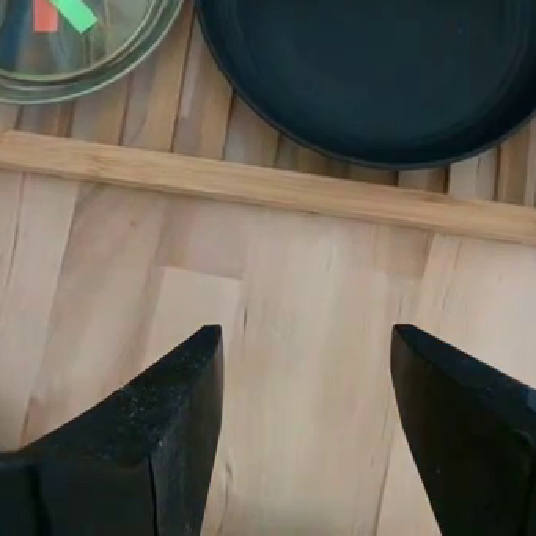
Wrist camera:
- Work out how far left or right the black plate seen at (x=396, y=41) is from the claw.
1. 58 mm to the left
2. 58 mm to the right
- 2.
